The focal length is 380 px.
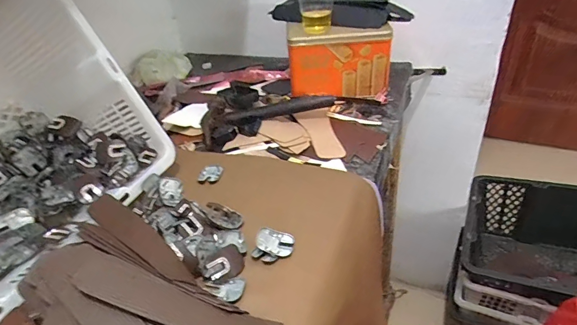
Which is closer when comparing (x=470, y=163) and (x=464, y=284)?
(x=464, y=284)

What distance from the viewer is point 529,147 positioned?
189.4 centimetres

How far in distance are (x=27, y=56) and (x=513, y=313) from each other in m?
1.086

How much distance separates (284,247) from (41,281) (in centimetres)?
21.6

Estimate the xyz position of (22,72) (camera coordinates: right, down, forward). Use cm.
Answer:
(-36.1, -12.3, 51.2)

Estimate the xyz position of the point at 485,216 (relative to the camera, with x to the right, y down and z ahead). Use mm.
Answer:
(604, 166, 1155)

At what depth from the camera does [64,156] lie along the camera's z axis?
49.9 cm

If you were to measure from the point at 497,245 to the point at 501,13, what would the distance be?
2.332 feet

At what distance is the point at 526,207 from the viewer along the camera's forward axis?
3.576 ft

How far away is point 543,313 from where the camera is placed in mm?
860

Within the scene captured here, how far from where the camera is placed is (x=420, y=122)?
0.943 m

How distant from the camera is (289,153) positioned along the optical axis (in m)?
0.576

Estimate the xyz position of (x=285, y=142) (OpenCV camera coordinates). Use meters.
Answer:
(-0.005, -0.033, 0.605)

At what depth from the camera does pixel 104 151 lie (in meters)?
0.487

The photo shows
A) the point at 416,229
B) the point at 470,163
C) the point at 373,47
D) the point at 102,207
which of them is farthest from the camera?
the point at 416,229

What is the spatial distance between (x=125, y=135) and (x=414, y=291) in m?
1.079

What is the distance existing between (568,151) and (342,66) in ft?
5.691

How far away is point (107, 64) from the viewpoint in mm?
471

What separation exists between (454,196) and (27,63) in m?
1.038

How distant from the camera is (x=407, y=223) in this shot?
3.747 feet

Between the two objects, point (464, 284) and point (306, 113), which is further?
point (464, 284)

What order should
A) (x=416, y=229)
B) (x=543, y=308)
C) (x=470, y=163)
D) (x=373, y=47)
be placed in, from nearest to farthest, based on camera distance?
(x=373, y=47) < (x=543, y=308) < (x=470, y=163) < (x=416, y=229)

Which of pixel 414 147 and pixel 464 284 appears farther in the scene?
pixel 414 147
